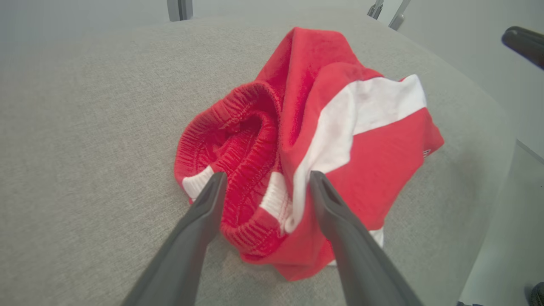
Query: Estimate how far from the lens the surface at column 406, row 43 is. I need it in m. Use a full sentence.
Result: From the lens, the surface at column 406, row 43 is about 0.450 metres away.
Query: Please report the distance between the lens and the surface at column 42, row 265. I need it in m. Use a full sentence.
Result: The range from the camera to the surface at column 42, row 265 is 0.109 metres.
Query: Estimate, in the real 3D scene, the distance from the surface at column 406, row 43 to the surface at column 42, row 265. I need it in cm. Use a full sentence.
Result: The straight-line distance between the surface at column 406, row 43 and the surface at column 42, row 265 is 63.6 centimetres.
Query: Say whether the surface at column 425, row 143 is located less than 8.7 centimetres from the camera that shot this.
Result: No.
